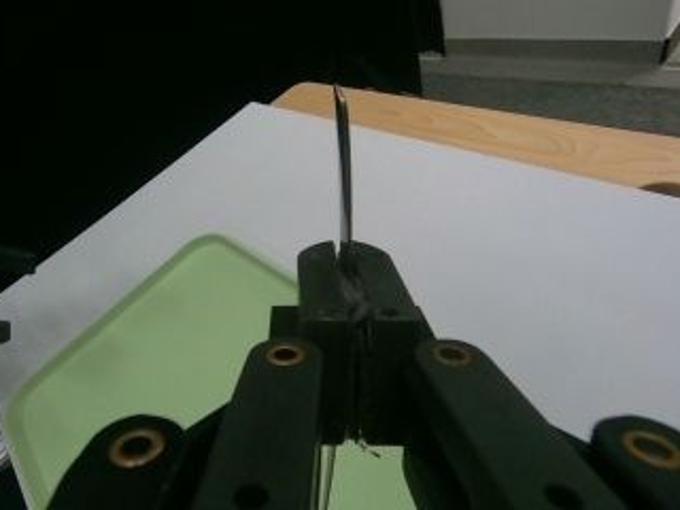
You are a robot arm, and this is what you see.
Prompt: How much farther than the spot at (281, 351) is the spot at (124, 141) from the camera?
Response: 97.6 cm

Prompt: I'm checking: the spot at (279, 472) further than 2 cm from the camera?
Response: yes

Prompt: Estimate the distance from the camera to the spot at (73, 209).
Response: 101.0 cm

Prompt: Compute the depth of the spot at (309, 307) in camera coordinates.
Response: 8.3 cm

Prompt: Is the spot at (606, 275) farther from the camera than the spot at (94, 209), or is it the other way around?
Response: the spot at (94, 209)

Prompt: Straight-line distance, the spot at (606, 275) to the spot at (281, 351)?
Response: 33.8 cm

